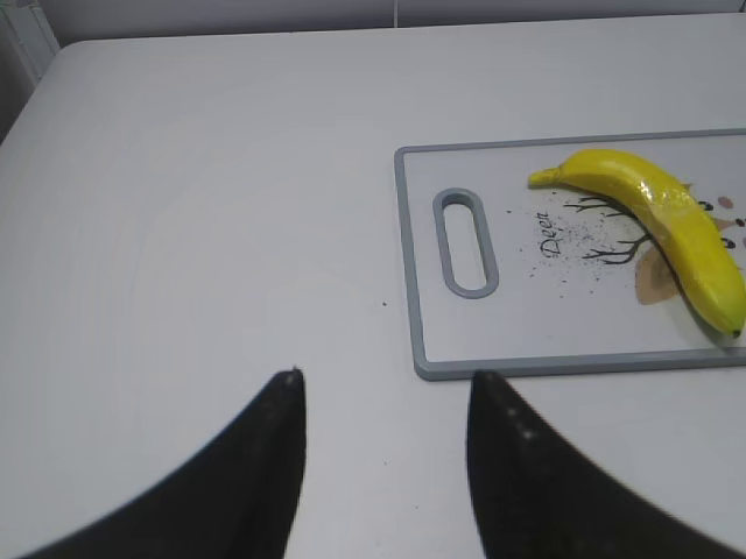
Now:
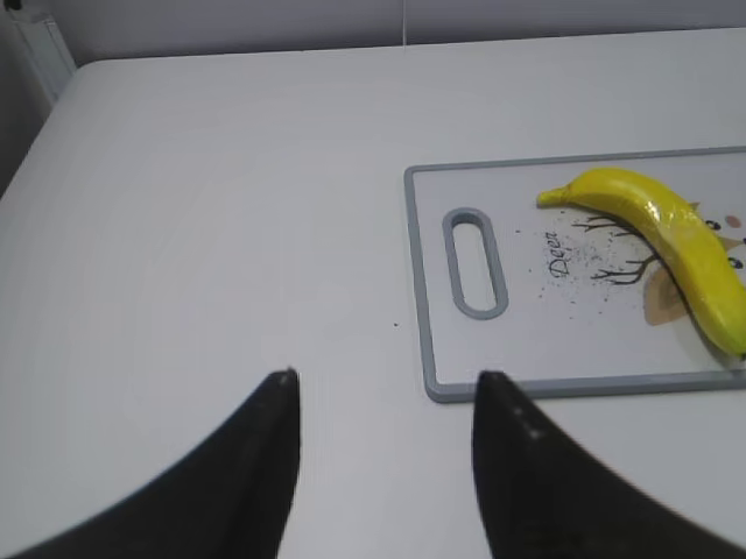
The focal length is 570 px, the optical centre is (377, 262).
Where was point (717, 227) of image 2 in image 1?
[710, 208]
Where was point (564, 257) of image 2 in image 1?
[556, 237]
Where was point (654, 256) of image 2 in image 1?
[646, 236]
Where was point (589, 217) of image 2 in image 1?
[581, 197]
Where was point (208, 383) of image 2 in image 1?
[193, 363]
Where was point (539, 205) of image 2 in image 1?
[530, 186]
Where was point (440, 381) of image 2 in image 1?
[429, 359]
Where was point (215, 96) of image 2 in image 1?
[202, 77]
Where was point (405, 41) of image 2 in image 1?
[396, 24]
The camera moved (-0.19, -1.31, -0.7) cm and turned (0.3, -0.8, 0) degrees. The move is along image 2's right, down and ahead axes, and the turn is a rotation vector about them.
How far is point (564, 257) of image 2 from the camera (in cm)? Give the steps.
In image 1: (556, 237)
Lens distortion: small
Without the rotation = (556, 237) rotated by (-0.3, 0.8, 0) degrees = (565, 240)
Disparity in y = 240 - 257 = -17 px
Pixels from centre = 240 - 262 = -22 px
Depth = (focal length * move down - pixels from centre * move ahead) / disparity = (570 * (-1.31) - (-22) * (-0.7)) / (-17) = (-746.7 - 15.4) / (-17) = -762.1 / (-17) = 44.8 cm
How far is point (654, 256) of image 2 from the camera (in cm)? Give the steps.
In image 1: (646, 236)
Lens distortion: small
Without the rotation = (646, 236) rotated by (-0.3, 0.8, 0) degrees = (656, 239)
Disparity in y = 239 - 256 = -17 px
Pixels from centre = 239 - 262 = -23 px
Depth = (focal length * move down - pixels from centre * move ahead) / disparity = (570 * (-1.31) - (-23) * (-0.7)) / (-17) = (-746.7 - 16.1) / (-17) = -762.8 / (-17) = 44.9 cm
